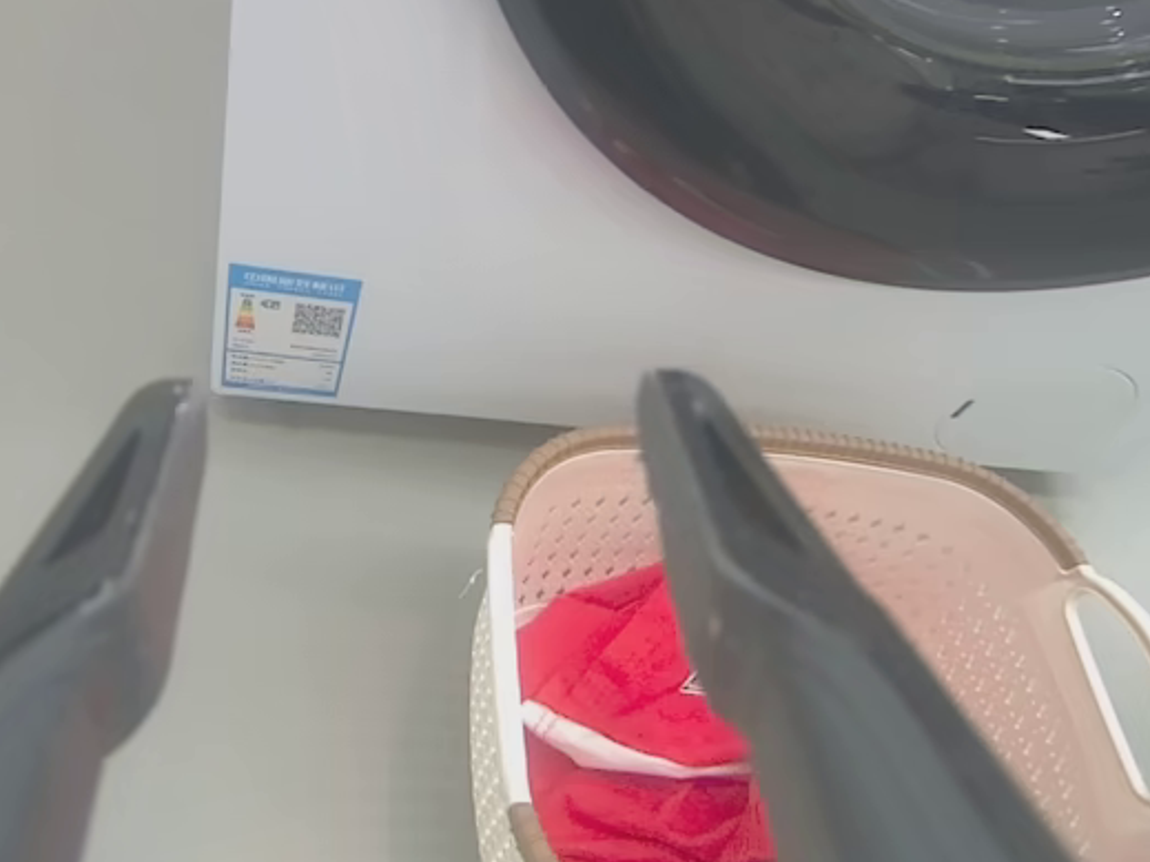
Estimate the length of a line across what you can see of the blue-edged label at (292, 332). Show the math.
Real span ≈ 6.7 cm
Endpoints: (225, 325), (348, 338)
Span in the image = √((348 − 225)² + (338 − 325)²) = 124 px
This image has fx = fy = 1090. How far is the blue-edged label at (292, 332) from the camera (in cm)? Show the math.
Distance = focal length × real span / span in the image = 1090 × 6.7 / 124 = 58.9 cm
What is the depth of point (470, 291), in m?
0.57
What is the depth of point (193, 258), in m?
0.73
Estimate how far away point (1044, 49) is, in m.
0.43
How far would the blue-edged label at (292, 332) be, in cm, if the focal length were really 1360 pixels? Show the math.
Distance = focal length × real span / span in the image = 1360 × 6.7 / 124 = 73.5 cm
